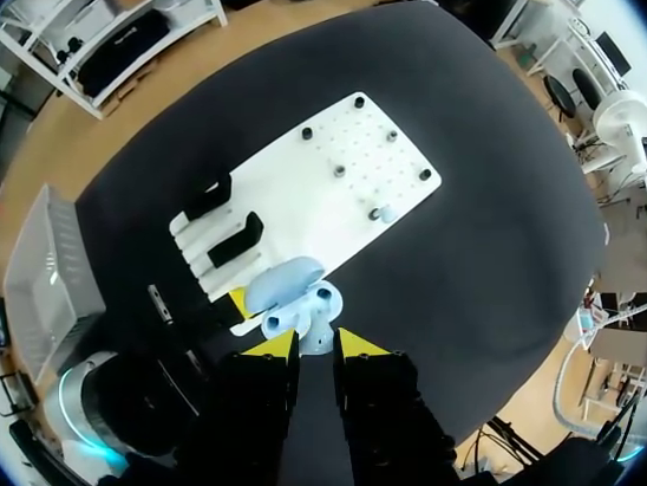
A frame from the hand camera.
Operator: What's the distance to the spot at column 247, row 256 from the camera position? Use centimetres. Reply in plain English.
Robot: About 25.8 cm.
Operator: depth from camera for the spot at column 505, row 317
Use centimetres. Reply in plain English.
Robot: 25.7 cm.
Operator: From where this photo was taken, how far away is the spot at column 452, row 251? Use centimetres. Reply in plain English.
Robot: I'd say 26.6 cm.
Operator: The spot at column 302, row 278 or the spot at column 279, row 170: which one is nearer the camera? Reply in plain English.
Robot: It's the spot at column 302, row 278.
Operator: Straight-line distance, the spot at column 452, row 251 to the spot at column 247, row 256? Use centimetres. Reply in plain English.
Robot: I get 23.2 cm.
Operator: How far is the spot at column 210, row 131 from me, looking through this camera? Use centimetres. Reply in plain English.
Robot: Looks like 28.1 cm.
